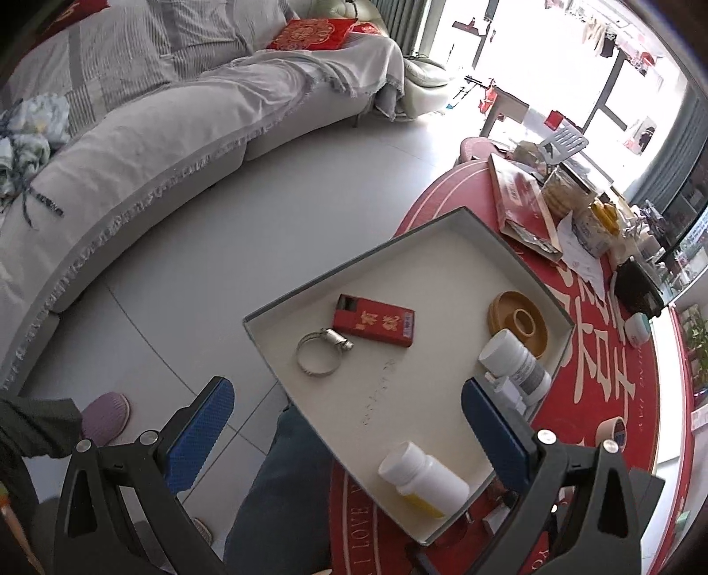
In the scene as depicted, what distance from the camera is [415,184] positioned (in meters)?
1.18

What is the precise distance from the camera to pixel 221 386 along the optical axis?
0.10 metres

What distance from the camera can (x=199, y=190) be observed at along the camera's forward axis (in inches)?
28.05

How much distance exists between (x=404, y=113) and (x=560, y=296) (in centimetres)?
162.5

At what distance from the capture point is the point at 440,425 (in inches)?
7.74

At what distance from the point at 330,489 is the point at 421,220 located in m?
0.31

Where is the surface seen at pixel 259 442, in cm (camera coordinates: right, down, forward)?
(-20.4, 32.3, 54.5)

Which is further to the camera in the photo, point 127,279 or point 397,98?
point 397,98

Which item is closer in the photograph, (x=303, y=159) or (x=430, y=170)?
(x=303, y=159)

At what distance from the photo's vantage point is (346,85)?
2.847ft

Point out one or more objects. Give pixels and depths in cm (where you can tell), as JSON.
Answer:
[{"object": "brown ring dish", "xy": [518, 316]}, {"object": "red carton", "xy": [374, 321], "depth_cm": 22.5}, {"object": "metal hose clamp", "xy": [321, 354], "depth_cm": 21.4}, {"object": "grey sofa", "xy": [146, 142], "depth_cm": 42.8}, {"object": "grey shallow box", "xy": [435, 295], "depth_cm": 26.4}]

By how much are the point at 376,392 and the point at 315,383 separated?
0.158 feet

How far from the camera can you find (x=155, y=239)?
767 mm

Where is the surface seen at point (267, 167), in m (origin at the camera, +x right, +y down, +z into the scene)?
(-0.352, -0.590, 1.052)

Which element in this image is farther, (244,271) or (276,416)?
(244,271)

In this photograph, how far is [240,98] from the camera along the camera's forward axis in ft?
1.89

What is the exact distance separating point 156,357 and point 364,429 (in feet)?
2.16

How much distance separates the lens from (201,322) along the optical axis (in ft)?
2.18
